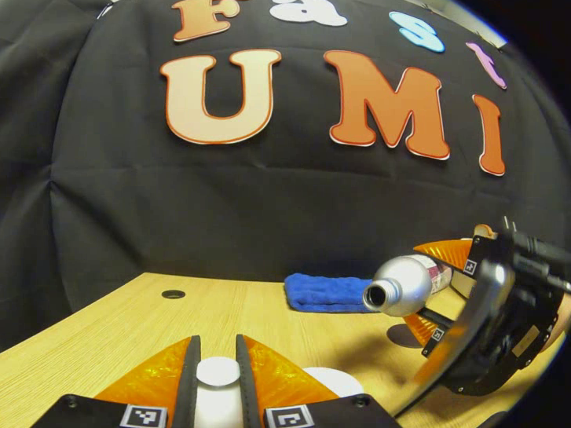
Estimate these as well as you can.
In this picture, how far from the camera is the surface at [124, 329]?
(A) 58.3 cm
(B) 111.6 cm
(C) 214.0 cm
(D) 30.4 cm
D

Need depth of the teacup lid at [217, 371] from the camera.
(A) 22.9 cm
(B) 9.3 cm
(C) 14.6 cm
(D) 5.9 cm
B

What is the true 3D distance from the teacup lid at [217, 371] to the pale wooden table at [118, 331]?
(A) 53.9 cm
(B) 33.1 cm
B

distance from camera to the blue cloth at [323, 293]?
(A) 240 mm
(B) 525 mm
B

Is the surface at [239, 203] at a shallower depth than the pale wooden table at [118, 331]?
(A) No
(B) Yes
A

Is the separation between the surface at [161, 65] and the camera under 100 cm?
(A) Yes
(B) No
A

